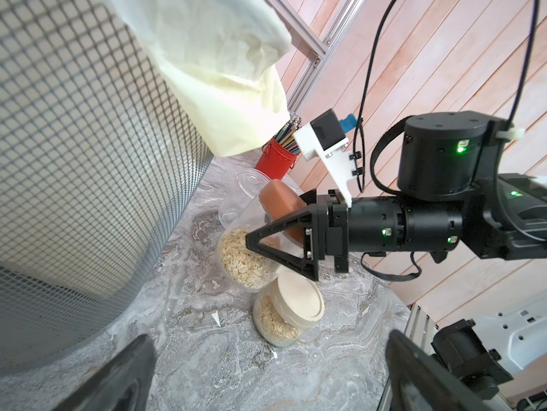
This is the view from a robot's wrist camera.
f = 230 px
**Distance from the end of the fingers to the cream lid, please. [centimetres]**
Around 21.4 centimeters, I'd say.

